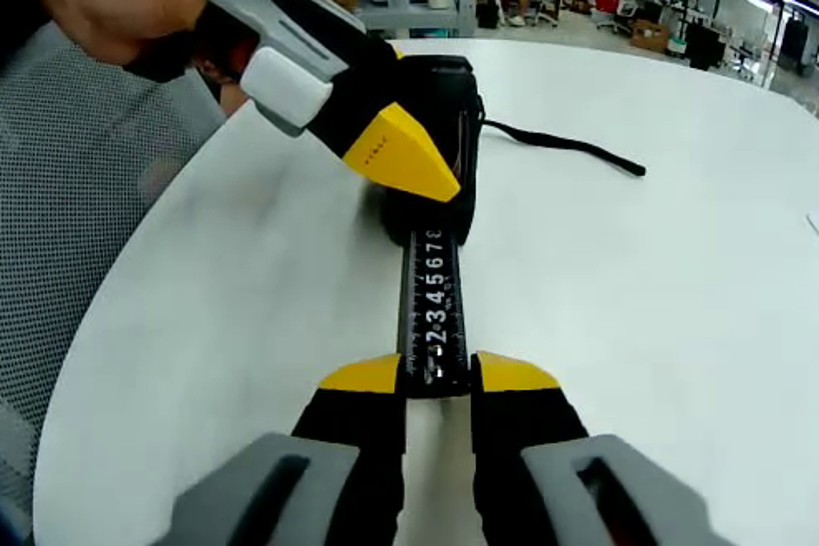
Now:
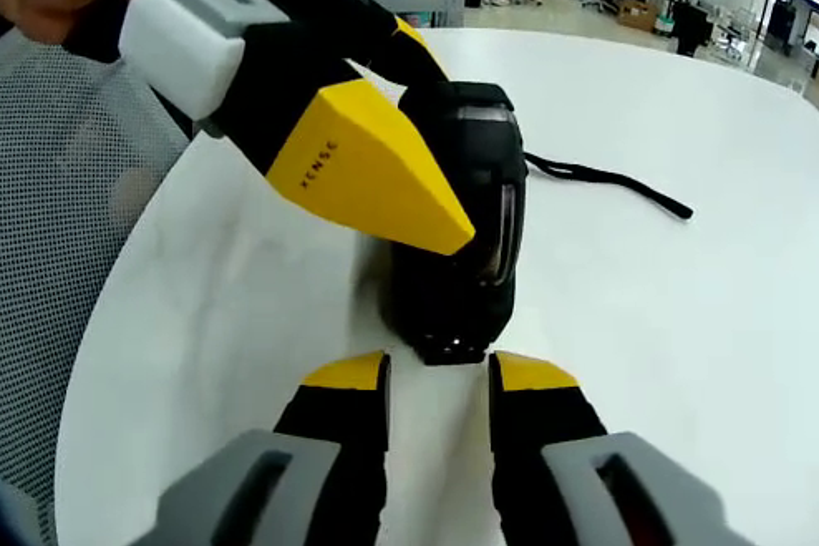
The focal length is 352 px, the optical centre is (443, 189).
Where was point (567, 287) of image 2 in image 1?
[526, 215]
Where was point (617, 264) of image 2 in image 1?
[572, 204]
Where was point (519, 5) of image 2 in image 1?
[535, 27]
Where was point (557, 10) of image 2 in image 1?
[572, 32]
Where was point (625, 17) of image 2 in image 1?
[638, 39]
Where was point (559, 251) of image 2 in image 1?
[523, 192]
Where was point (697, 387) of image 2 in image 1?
[642, 300]
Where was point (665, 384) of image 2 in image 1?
[610, 292]
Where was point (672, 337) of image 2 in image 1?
[618, 259]
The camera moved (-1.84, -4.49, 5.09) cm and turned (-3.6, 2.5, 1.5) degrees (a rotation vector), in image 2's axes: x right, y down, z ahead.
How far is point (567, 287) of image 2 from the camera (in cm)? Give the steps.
Same point in image 1: (526, 215)
Lens distortion: too large to triangulate
Estimated depth ≈ 15.4 cm
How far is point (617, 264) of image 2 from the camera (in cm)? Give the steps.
Same point in image 1: (572, 204)
Lens distortion: too large to triangulate
Estimated depth ≈ 16.4 cm
